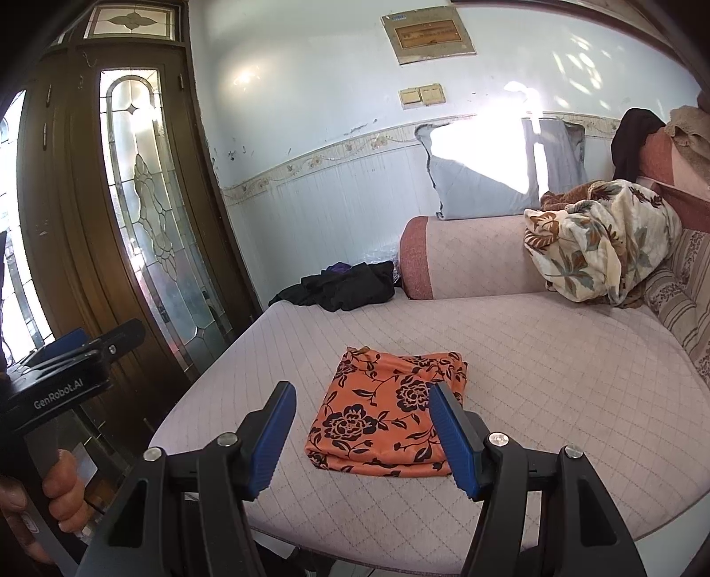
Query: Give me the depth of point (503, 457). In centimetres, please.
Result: 7.2 cm
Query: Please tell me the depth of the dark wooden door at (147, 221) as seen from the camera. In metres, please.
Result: 0.828 m
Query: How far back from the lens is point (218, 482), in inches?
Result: 2.4 in
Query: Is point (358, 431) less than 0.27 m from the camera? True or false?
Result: false
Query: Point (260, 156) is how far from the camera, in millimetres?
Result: 1114 mm
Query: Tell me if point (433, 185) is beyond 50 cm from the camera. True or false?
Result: true
